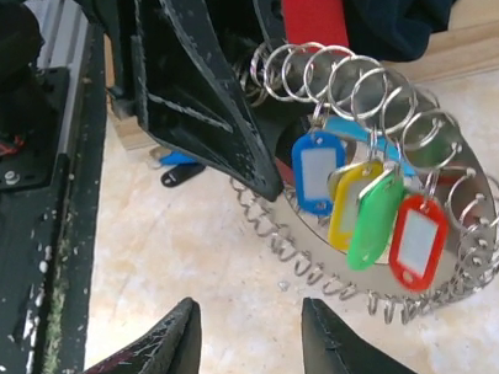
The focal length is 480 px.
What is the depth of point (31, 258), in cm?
43.8
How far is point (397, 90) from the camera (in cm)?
17.1
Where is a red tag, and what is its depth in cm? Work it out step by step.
Location: (420, 228)
Endpoints: (393, 238), (443, 249)
Span in the image = sqrt((443 - 393)^2 + (249 - 238)^2) = 51 px
Real span: about 1.9 cm
Depth = focal length * real span / span in the image = 480 * 1.9 / 51 = 17.9 cm
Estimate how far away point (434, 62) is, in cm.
50.9
